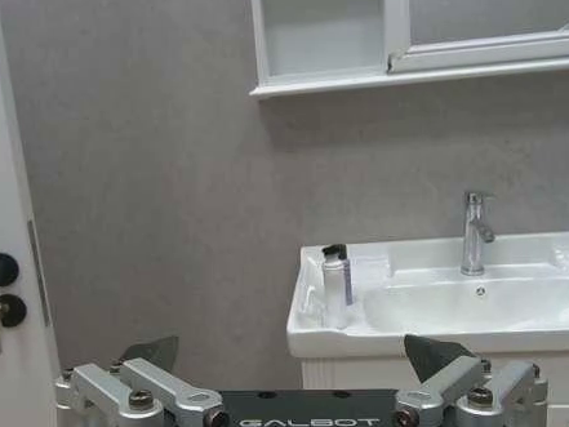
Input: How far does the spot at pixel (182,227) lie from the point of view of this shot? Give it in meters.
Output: 1.307 meters
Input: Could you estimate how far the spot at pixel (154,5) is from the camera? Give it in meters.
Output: 1.214 meters
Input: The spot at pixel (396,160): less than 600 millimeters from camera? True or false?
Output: False
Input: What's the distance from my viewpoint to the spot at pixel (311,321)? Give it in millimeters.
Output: 904 millimeters
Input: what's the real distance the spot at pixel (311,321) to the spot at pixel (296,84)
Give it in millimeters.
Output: 515 millimeters
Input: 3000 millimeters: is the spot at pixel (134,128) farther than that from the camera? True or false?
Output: False
